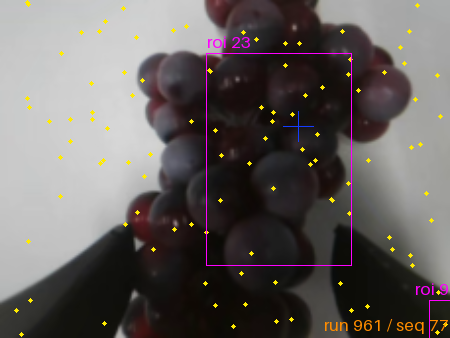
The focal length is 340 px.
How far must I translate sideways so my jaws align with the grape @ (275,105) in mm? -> 12 millimetres right.
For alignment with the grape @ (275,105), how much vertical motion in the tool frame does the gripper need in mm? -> 51 millimetres up.
